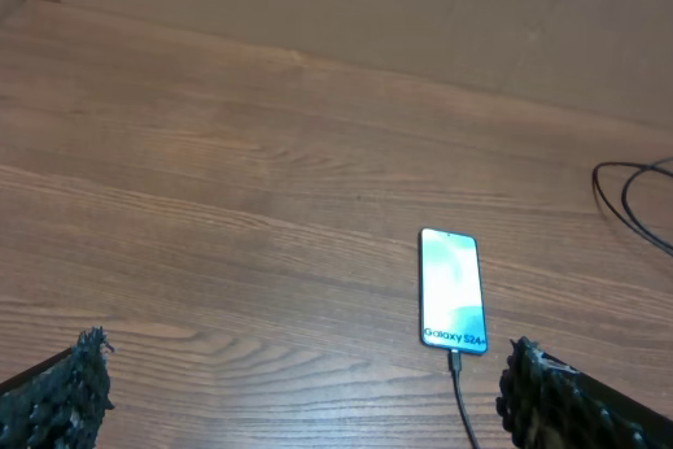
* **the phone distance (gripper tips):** 43.3 cm
